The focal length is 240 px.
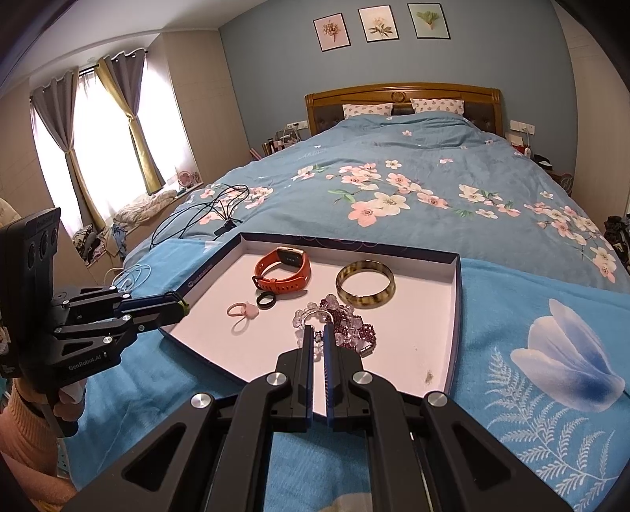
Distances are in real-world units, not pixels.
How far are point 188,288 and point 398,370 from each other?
0.259m

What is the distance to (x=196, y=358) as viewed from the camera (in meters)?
0.211

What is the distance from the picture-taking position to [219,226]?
0.750 metres

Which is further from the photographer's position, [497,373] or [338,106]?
[338,106]

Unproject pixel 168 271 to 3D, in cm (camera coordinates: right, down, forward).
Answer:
(-26.2, -0.2, 37.3)

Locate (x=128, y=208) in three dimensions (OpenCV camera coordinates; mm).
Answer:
(-1768, -611, 1720)

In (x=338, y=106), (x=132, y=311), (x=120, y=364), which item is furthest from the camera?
(x=338, y=106)

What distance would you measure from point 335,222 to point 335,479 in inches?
17.70

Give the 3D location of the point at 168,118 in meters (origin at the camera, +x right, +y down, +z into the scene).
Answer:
(-1.561, -1.635, 1.815)

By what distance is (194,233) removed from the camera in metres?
0.739

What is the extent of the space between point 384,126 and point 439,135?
0.431 m

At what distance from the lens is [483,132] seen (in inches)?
48.43

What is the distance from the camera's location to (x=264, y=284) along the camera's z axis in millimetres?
267

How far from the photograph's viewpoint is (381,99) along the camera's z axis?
162.7 cm

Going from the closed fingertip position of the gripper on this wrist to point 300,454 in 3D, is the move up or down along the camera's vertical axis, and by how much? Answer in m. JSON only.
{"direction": "down", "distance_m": 0.091}

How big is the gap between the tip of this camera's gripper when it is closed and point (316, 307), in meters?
0.107

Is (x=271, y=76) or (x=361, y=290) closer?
(x=361, y=290)

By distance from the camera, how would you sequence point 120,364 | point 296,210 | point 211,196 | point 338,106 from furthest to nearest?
point 338,106
point 211,196
point 296,210
point 120,364

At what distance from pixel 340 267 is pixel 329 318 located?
0.267ft

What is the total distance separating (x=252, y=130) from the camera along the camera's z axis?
2500 millimetres

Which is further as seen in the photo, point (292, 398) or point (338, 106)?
point (338, 106)

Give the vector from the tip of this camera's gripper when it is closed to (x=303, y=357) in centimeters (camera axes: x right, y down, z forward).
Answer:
(-0.6, -0.2, -3.6)

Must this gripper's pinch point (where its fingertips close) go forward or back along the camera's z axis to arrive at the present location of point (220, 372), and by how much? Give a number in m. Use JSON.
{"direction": "forward", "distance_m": 0.057}

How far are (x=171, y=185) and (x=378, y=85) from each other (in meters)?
2.320

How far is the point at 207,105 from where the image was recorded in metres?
1.962

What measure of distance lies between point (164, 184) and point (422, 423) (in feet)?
9.130

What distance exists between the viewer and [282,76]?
6.211 feet
